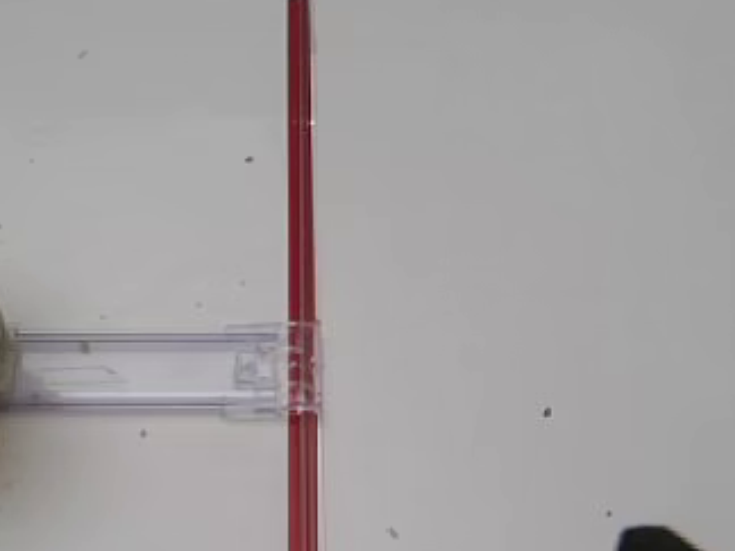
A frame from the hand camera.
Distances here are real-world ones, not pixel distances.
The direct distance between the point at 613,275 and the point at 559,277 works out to 2.1 centimeters.
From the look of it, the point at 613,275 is 44.7 centimeters from the camera.
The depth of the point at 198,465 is 38.1 centimeters.
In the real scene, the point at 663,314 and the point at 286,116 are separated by 18.3 centimeters, point to point.
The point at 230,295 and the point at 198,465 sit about 7.6 centimeters from each other.
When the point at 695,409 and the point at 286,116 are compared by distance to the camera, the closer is the point at 695,409.
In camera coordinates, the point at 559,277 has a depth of 44.5 centimeters.
